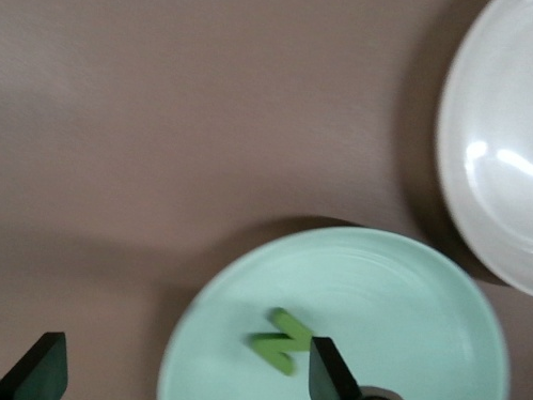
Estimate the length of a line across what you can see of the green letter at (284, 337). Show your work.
True span ≈ 2.9 cm
Edge pixels: (266, 361), (298, 321)
Span in the image = √((298 − 266)² + (361 − 321)²) = 51 px
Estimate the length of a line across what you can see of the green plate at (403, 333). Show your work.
True span ≈ 18.7 cm
Edge pixels: (163, 360), (495, 313)
Span in the image = √((495 − 163)² + (360 − 313)²) = 335 px
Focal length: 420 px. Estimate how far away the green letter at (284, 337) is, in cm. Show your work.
Distance from the camera = focal length × true span ÷ span in the image = 420 × 2.9 ÷ 51 = 23.9 cm
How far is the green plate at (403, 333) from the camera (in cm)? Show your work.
Distance from the camera = focal length × true span ÷ span in the image = 420 × 18.7 ÷ 335 = 23.4 cm
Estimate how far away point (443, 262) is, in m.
0.22
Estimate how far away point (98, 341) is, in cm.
24.6
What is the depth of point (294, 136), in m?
0.23
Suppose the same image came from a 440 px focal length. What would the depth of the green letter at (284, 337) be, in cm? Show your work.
Distance from the camera = focal length × true span ÷ span in the image = 440 × 2.9 ÷ 51 = 25.0 cm
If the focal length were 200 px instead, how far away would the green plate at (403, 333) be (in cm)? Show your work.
Distance from the camera = focal length × true span ÷ span in the image = 200 × 18.7 ÷ 335 = 11.2 cm
